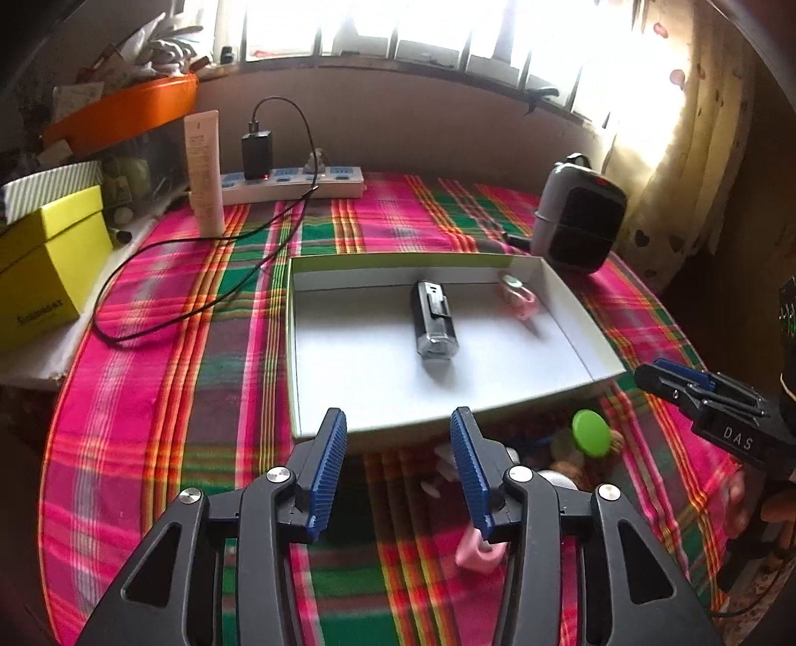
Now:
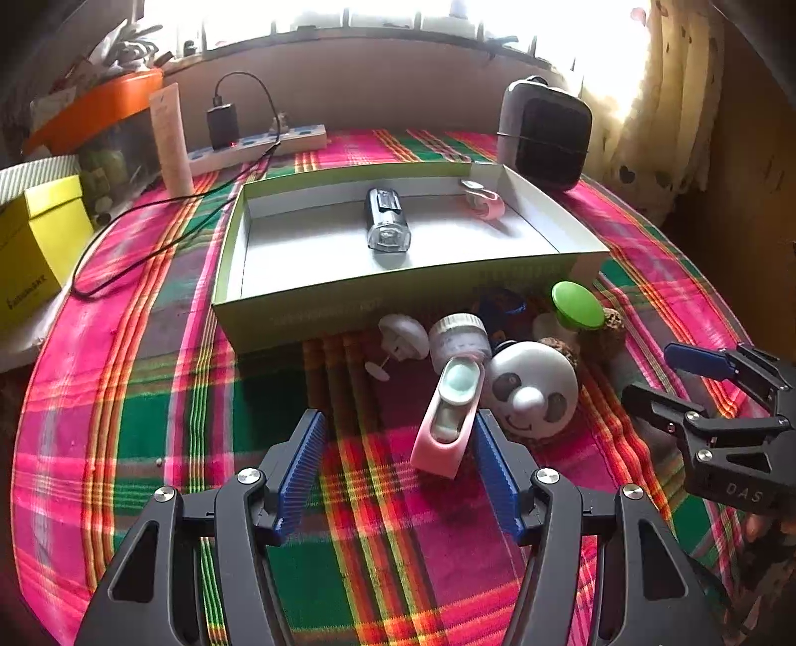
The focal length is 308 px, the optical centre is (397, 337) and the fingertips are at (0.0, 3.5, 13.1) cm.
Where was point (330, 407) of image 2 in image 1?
[389, 513]
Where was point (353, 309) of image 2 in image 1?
[414, 439]
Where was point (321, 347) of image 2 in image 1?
[380, 460]
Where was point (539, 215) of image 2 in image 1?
[568, 318]
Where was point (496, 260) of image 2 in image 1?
[531, 400]
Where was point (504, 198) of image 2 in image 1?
[538, 294]
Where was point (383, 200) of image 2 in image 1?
[434, 304]
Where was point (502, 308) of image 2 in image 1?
[533, 440]
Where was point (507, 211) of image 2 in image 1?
[540, 310]
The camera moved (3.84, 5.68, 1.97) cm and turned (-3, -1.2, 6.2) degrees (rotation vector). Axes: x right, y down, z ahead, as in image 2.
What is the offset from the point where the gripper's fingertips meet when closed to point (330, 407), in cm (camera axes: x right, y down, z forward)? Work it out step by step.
Same point in image 1: (389, 513)
Lens distortion: too large to triangulate
Estimated depth ≈ 13.0 cm
Right of the camera ≈ -3.0 cm
Down from the camera ≈ 3.1 cm
From the fingertips = (right, down, depth) - fingertips = (-3.0, 3.1, 13.0) - (0.0, 3.5, 13.1) = (-3.0, -0.4, -0.1) cm
Would the fingertips close on that exact spot? maybe
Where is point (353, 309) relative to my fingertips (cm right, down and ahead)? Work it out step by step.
Same point in image 1: (414, 439)
Lens distortion: small
Without the rotation = (414, 439) rotated by (3, 1.2, -6.2) degrees = (430, 419)
Shift in y = 419 - 309 = 110 px
Pixels from centre = 419 - 337 = 82 px
Depth = (focal length · move down - pixels from centre · move ahead) / shift = (308 · 5.68 - 82 · 1.97) / 110 = (1749.44 - 161.54) / 110 = 1587.9 / 110 = 14.4 cm
Right of the camera = (x - centre x) · depth / focal length = (353 - 397) · 14.4 / 308 = -2.1 cm
Down from the camera = (y - centre y) · depth / focal length = (309 - 337) · 14.4 / 308 = -1.3 cm
From the fingertips = (right, down, depth) - fingertips = (-2.1, -1.3, 14.4) - (0.0, 3.5, 13.1) = (-2.1, -4.8, 1.3) cm
Would the fingertips close on that exact spot? no
